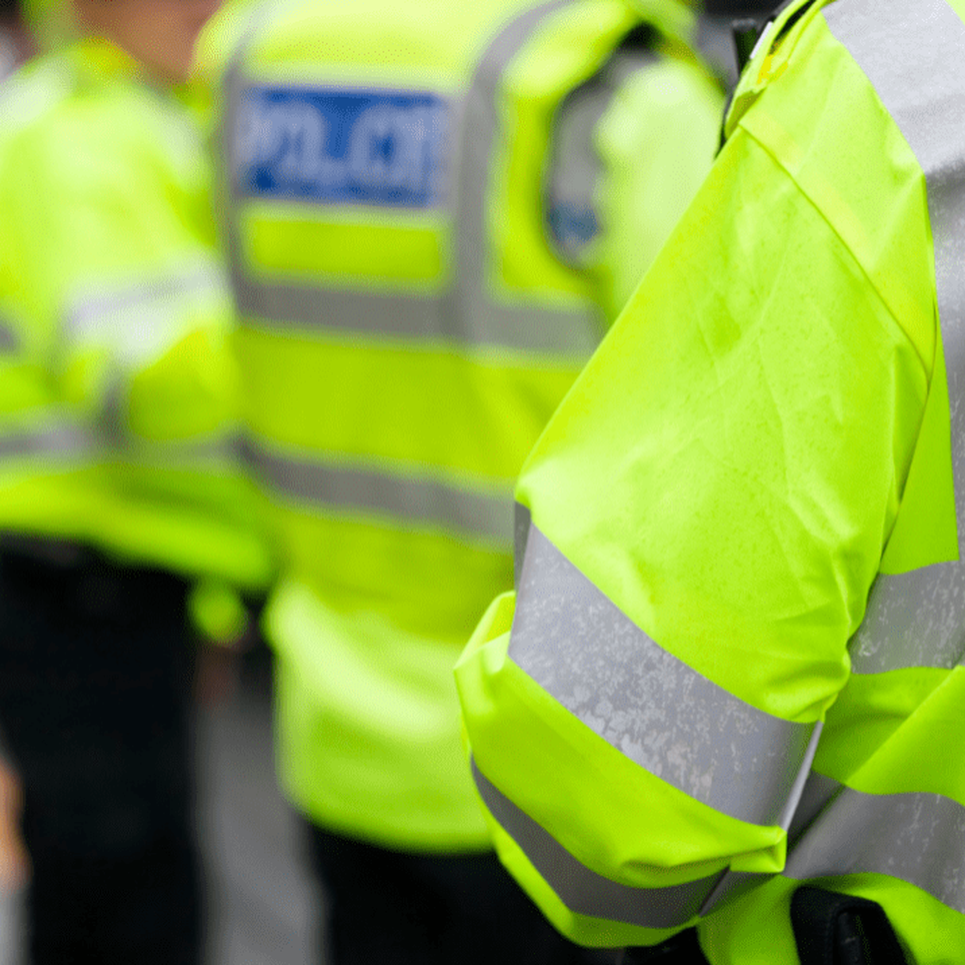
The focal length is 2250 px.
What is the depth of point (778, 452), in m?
1.517
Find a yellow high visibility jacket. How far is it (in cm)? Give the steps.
Location: (97, 326)
Opposite edges: (55, 53), (126, 562)
Size in the image = √((126 - 55)² + (562 - 53)²) = 514 px
Real size ≈ 63.6 cm
Depth = focal length · real size / size in the image = 2250 · 63.6 / 514 = 278.4 cm
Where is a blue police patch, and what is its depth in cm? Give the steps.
Location: (343, 146)
Opposite edges: (235, 139), (448, 154)
Size in the image = √((448 - 235)² + (154 - 139)²) = 214 px
Real size ≈ 21.1 cm
Depth = focal length · real size / size in the image = 2250 · 21.1 / 214 = 221.8 cm
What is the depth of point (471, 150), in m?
2.164
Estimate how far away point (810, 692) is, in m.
1.530
